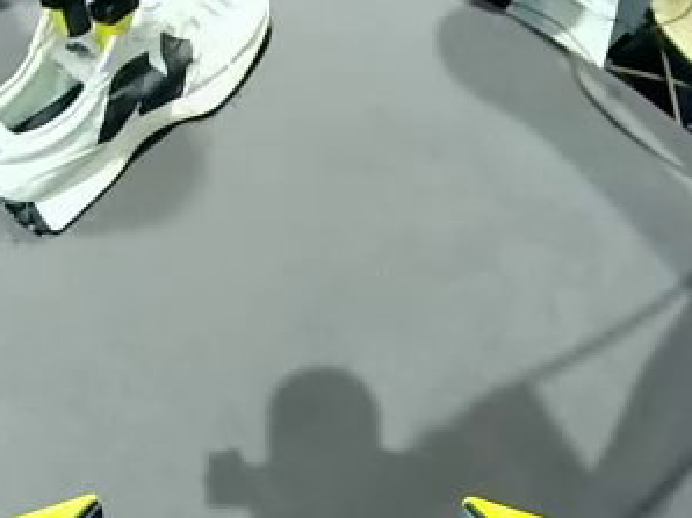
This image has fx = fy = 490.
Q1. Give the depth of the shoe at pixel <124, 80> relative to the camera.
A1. 30.5cm

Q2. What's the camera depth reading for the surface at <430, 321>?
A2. 33.4cm

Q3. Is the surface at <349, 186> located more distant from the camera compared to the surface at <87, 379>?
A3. yep

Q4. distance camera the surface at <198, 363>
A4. 30.7cm

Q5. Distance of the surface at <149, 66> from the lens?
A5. 32.0cm

